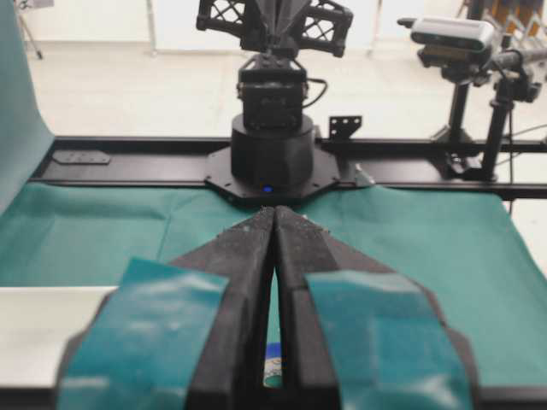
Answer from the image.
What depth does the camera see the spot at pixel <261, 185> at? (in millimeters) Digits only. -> 802
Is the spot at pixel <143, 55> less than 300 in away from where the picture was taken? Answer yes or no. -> Yes
